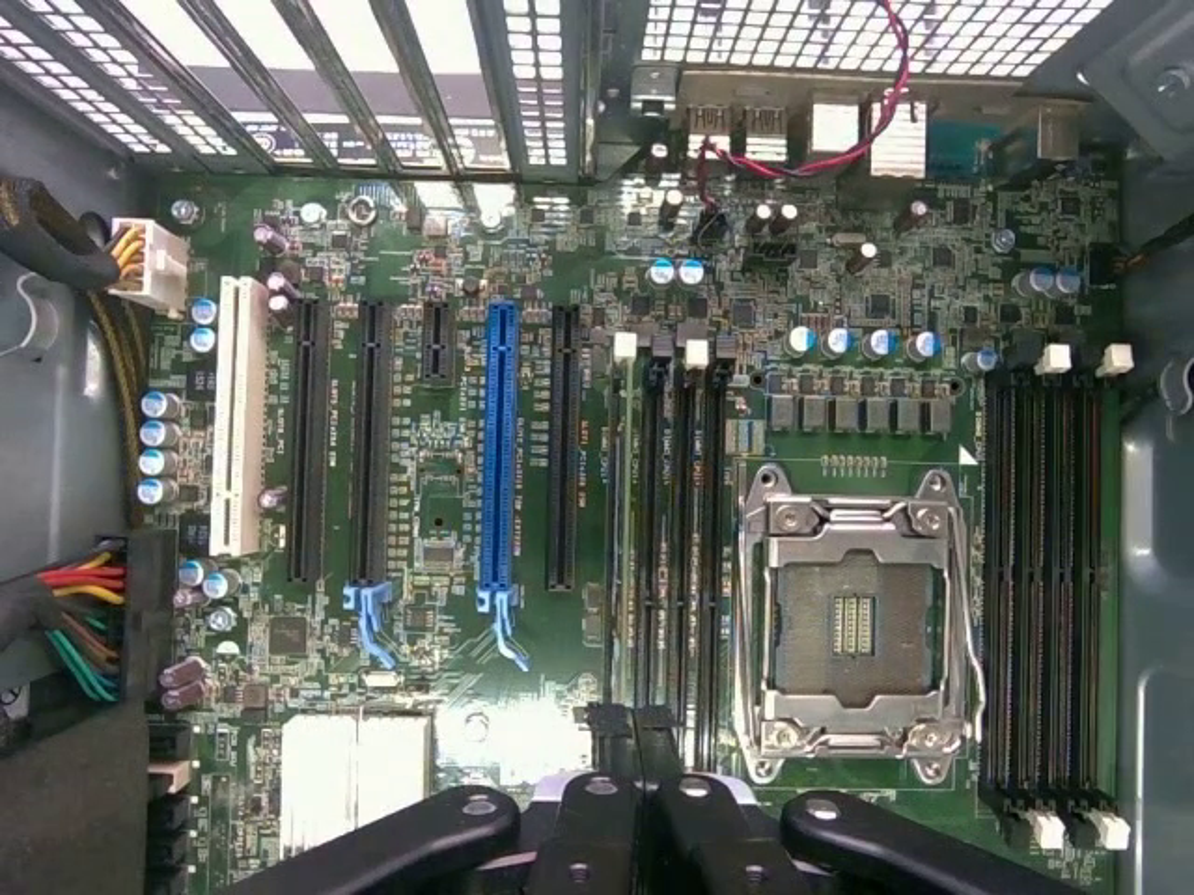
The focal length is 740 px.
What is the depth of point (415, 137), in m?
0.21
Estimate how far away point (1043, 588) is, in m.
0.24
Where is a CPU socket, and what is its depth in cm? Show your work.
Pixel: (855, 660)
Edge pixels: (859, 498), (859, 756)
Size in pixels = 756 - 498 = 258 px
Physical size ~ 8.3 cm
Depth = focal length * physical size / size in pixels = 740 * 8.3 / 258 = 23.8 cm
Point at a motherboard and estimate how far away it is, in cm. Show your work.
Pixel: (752, 457)
Edge pixels: (167, 526), (1116, 524)
Size in pixels = sqrt((1116 - 167)**2 + (526 - 524)**2) = 949 px
Physical size ~ 31.2 cm
Depth = focal length * physical size / size in pixels = 740 * 31.2 / 949 = 24.3 cm
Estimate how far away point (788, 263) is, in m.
0.24
